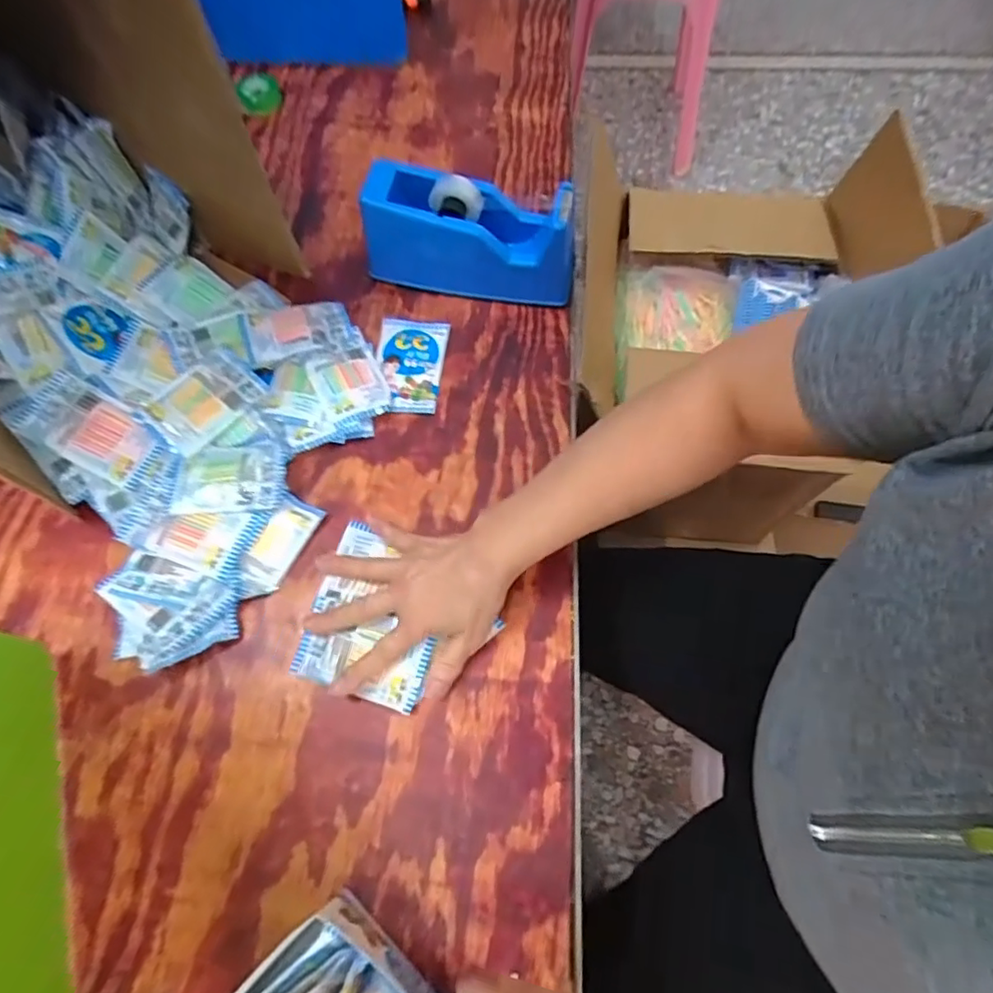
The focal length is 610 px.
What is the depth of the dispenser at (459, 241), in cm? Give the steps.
Edges: (361, 221), (573, 246)
Real size ≈ 20.8 cm
Apparent size = √((573 - 361)² + (246 - 221)²) = 213 px
Distance = focal length · real size / apparent size = 610 · 20.8 / 213 = 59.6 cm
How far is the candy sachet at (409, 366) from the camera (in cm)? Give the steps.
Edges: (413, 321), (413, 413)
Real size ≈ 9.0 cm
Apparent size = 413 - 321 = 92 px
Distance = focal length · real size / apparent size = 610 · 9.0 / 92 = 59.7 cm
